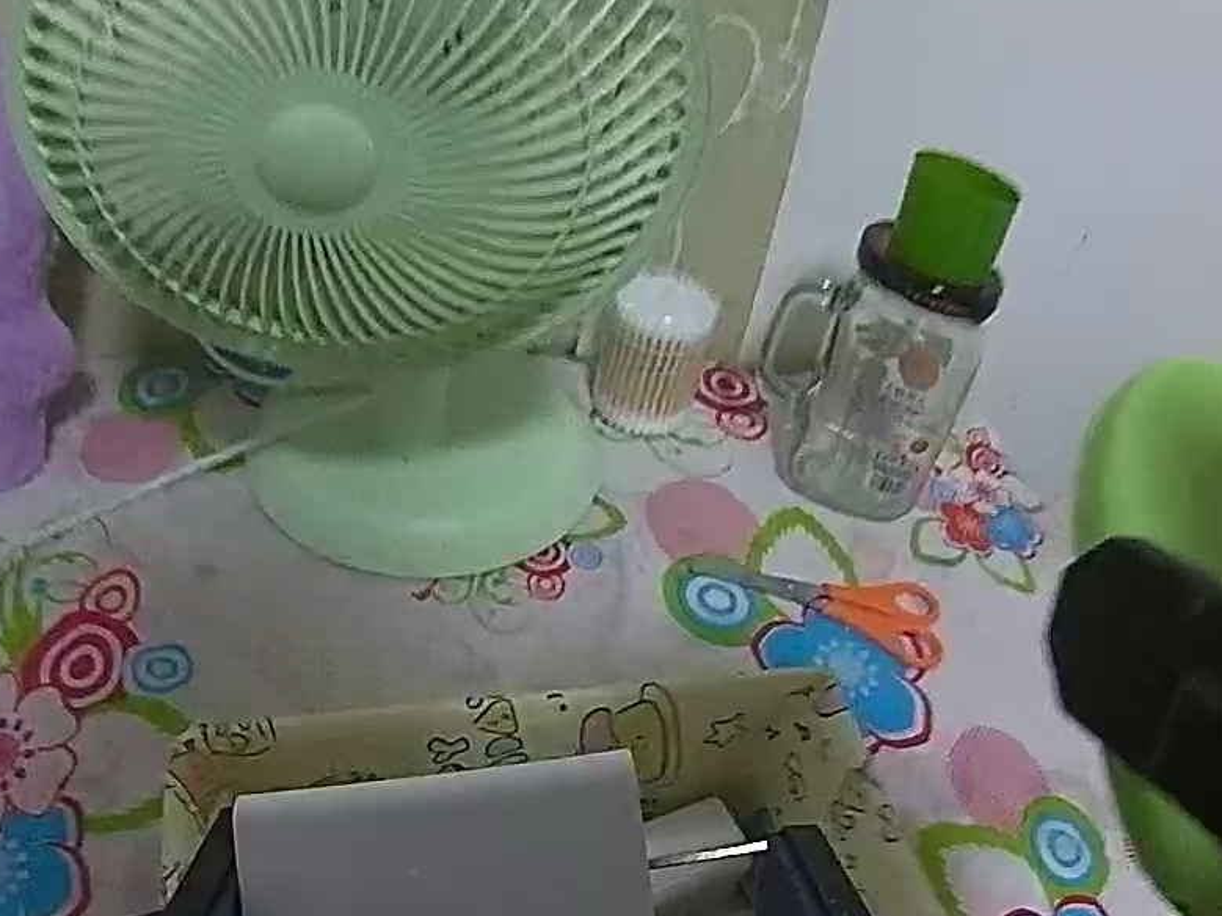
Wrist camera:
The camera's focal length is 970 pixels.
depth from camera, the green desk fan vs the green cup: closer
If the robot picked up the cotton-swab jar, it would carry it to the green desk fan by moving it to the left in the frame.
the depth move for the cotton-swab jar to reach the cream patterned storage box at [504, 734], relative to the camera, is closer
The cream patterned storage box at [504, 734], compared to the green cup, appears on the left side in the image.
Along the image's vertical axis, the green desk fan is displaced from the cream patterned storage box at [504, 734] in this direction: up.
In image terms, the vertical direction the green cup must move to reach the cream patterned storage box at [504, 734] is down.
